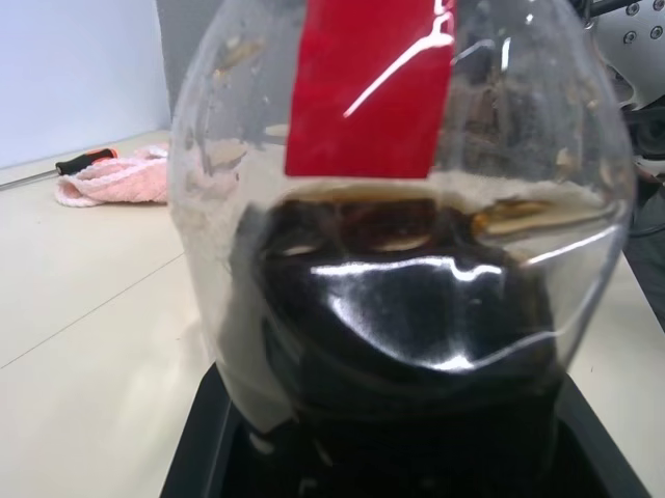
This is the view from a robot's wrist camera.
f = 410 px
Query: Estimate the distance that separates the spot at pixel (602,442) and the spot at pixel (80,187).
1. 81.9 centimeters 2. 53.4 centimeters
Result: 2. 53.4 centimeters
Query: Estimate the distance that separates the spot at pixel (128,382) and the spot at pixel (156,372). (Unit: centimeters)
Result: 1.5 centimeters.
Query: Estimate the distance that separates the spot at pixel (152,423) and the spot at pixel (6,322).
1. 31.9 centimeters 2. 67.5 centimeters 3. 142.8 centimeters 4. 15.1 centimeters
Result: 4. 15.1 centimeters
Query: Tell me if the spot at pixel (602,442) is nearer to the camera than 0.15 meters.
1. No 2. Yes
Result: 2. Yes
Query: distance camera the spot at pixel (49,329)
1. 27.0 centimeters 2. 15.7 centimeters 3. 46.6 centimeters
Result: 1. 27.0 centimeters
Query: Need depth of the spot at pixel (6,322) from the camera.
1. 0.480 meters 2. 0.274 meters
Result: 2. 0.274 meters
